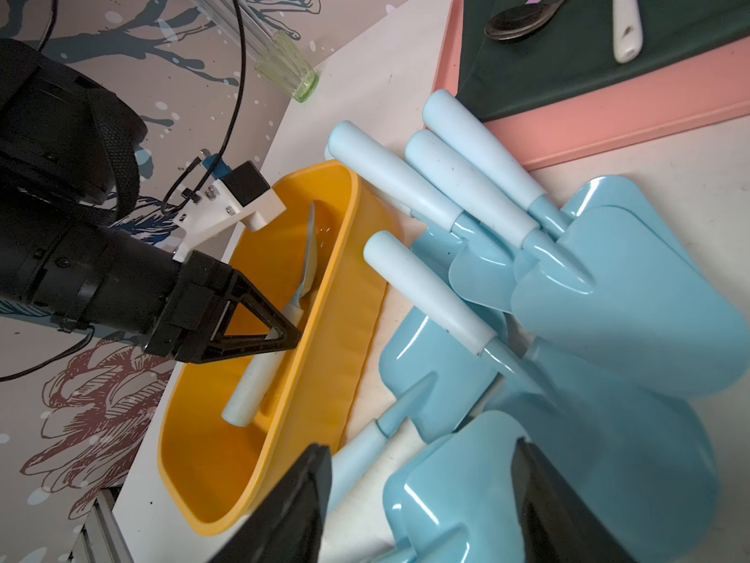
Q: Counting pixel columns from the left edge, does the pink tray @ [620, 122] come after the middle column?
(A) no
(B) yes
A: B
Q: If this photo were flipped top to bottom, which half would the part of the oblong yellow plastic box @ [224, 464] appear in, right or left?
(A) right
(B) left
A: B
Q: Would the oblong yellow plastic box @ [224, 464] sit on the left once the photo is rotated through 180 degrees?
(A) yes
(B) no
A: B
